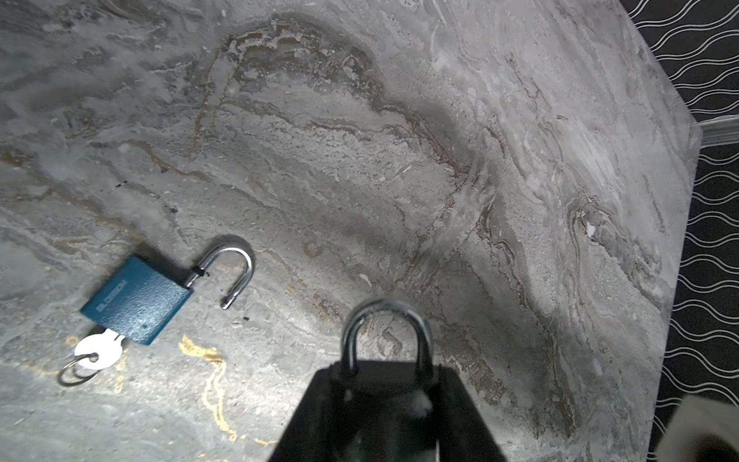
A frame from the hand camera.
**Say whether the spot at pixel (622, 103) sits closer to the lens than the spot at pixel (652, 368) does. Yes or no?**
Yes

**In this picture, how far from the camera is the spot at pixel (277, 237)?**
22.1 centimeters

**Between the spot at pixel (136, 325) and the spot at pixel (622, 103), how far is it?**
59.5 centimeters

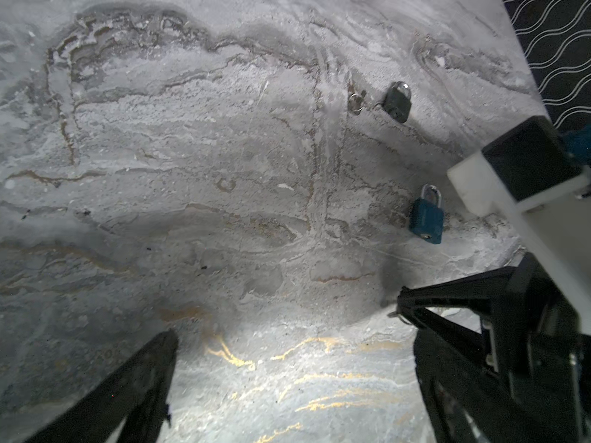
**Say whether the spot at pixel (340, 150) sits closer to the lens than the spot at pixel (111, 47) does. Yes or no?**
No

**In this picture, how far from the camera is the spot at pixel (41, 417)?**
13.6 centimeters

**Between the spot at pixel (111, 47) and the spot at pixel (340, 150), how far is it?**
20.5 centimeters

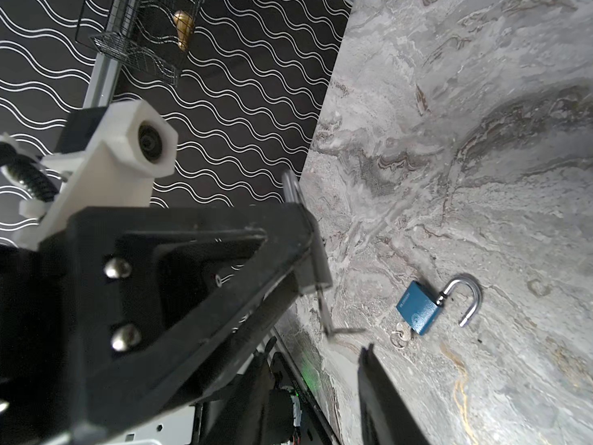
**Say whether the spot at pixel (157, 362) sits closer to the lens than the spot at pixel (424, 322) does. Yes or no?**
Yes

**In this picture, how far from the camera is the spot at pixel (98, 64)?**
46.2 centimeters

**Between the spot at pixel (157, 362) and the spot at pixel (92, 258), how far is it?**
3.8 centimeters

